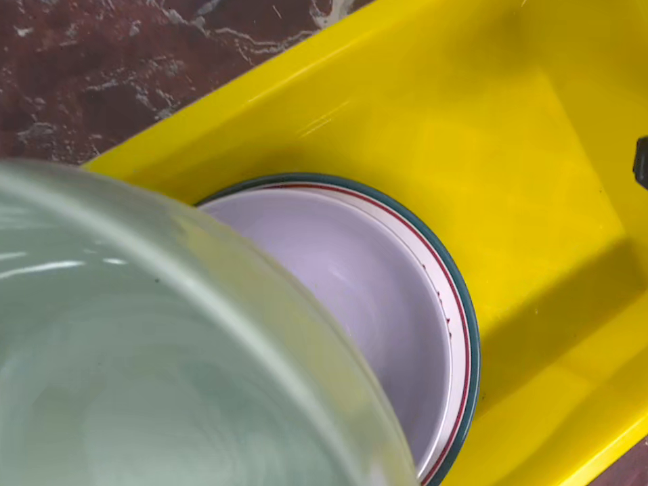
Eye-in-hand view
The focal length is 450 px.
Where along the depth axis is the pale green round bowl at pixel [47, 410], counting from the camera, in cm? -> 14 centimeters
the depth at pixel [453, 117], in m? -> 0.30 meters
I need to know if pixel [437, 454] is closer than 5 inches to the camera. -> no
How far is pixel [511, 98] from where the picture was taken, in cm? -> 30 centimeters
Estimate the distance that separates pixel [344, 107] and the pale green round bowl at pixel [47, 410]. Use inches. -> 9 inches
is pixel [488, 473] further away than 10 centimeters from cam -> yes
